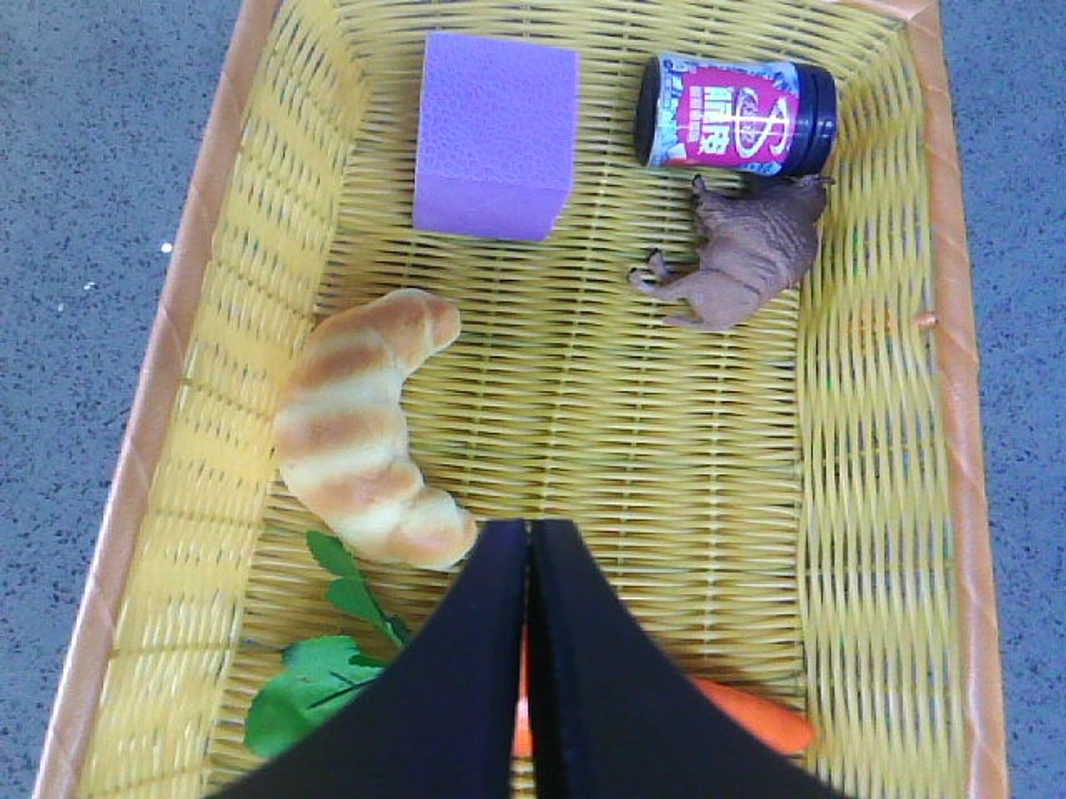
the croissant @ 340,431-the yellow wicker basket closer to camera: The croissant
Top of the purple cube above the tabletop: 6.7 cm
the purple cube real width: 5.9 cm
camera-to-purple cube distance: 31.4 cm
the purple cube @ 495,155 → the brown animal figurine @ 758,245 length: 11.8 cm
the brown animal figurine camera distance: 34.7 cm
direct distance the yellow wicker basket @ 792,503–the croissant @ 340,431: 18.8 cm
